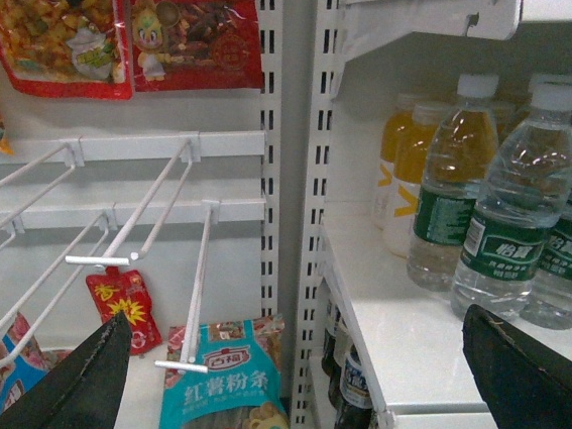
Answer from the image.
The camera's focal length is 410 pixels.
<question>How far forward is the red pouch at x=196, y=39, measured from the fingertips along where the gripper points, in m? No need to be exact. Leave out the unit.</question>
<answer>0.40</answer>
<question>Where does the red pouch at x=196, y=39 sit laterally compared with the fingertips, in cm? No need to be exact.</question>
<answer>left: 7</answer>
